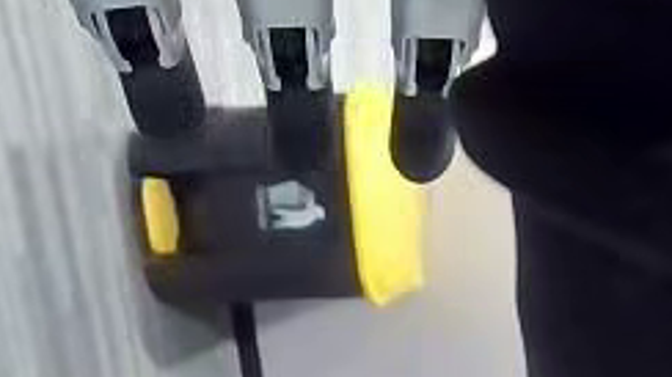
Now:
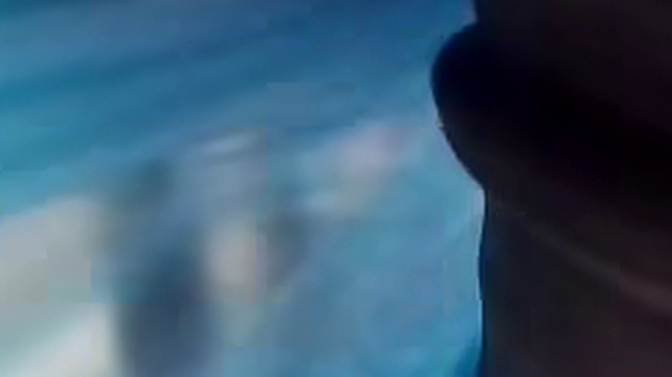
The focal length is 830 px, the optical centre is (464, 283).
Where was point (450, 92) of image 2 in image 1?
on the gripper
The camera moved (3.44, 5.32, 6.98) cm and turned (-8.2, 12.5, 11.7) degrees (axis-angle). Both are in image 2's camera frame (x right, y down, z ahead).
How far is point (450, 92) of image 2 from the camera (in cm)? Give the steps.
Match in image 1: it moves with the camera, so can't triangulate
Depth ≈ 9.6 cm
